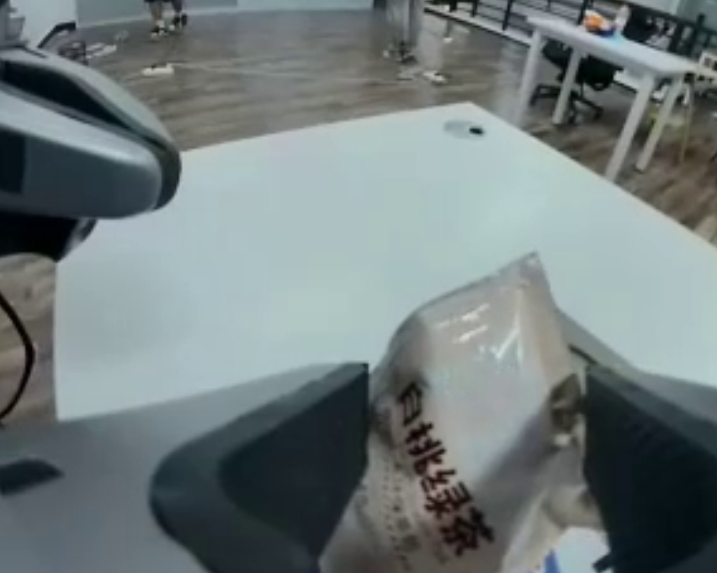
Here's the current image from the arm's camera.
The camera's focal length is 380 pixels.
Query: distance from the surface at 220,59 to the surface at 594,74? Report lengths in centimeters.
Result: 309.2
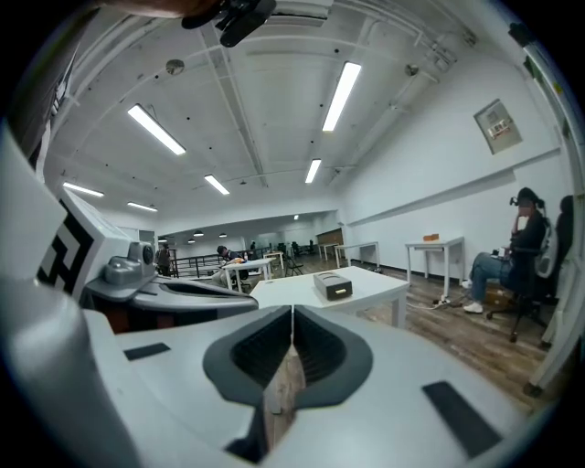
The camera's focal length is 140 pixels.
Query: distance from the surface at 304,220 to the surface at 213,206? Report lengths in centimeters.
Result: 372.5
